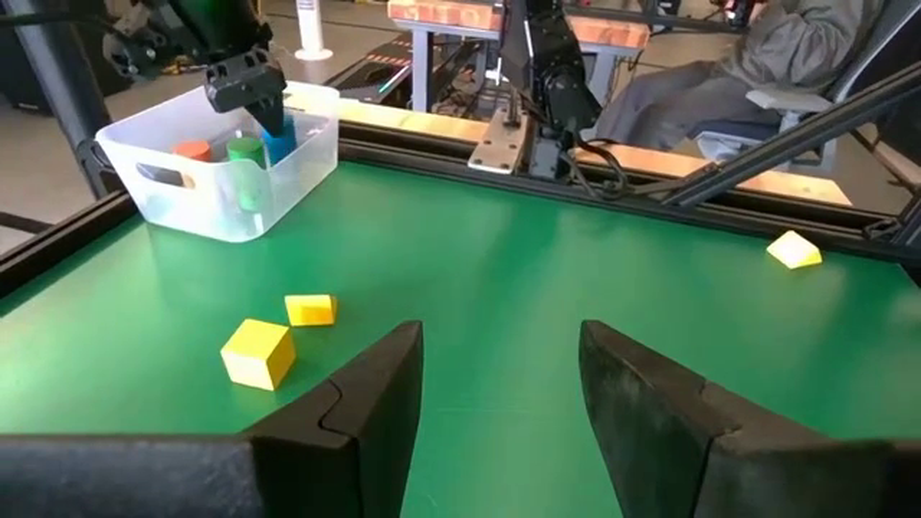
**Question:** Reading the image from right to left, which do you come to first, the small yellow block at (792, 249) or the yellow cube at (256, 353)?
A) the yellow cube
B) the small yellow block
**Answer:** B

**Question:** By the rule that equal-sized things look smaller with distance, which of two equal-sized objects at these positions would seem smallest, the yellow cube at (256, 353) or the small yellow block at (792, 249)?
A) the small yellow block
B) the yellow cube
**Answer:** A

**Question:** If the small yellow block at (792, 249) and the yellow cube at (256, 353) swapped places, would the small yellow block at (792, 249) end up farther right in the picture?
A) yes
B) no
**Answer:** B

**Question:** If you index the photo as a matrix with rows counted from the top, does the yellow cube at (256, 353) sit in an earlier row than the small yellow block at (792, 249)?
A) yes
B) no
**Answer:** B

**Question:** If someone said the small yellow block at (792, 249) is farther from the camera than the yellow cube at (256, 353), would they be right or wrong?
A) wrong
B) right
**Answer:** B

